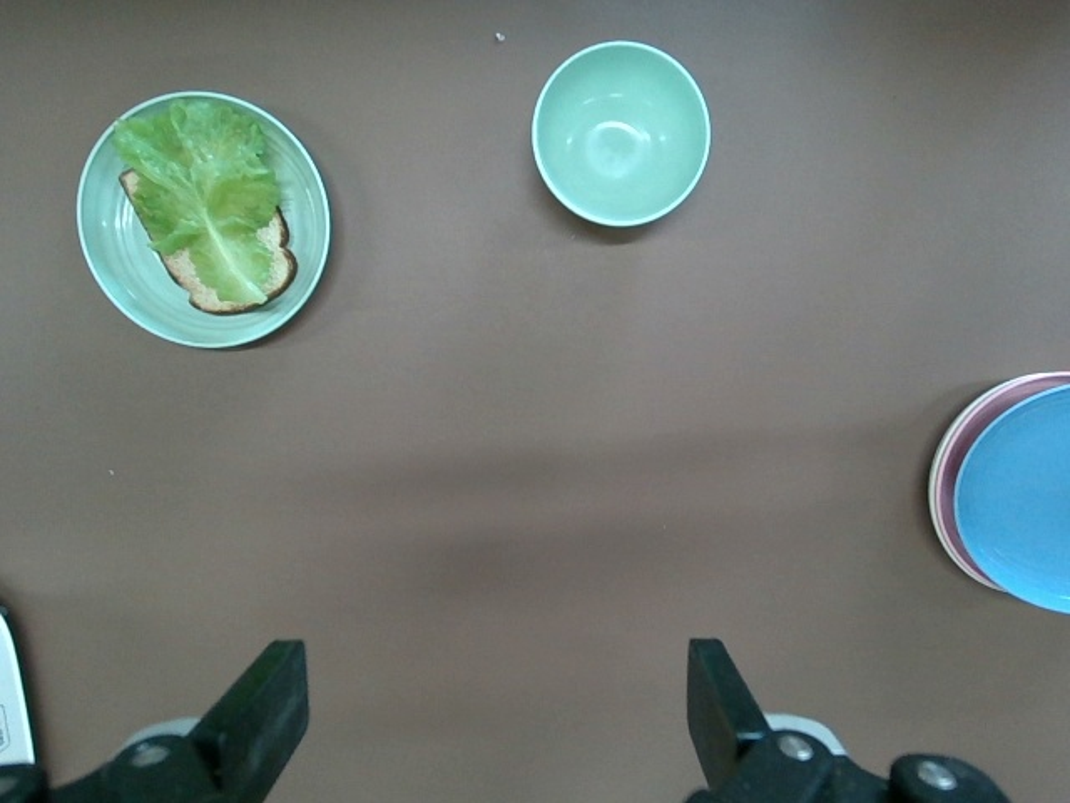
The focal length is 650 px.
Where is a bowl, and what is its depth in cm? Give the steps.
Location: (621, 132)
Edges: (621, 40), (621, 226)
Size in the image = 226 - 40 = 186 px
Actual size ≈ 13.8 cm
Depth = focal length · actual size / size in the image = 650 · 13.8 / 186 = 48.2 cm
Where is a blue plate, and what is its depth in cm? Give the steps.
Location: (1022, 502)
Edges: (1012, 407), (1012, 594)
Size in the image = 594 - 407 = 187 px
Actual size ≈ 16.4 cm
Depth = focal length · actual size / size in the image = 650 · 16.4 / 187 = 57.0 cm
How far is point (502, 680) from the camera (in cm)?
59.0
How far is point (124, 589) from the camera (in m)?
0.58
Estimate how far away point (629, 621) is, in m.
0.59
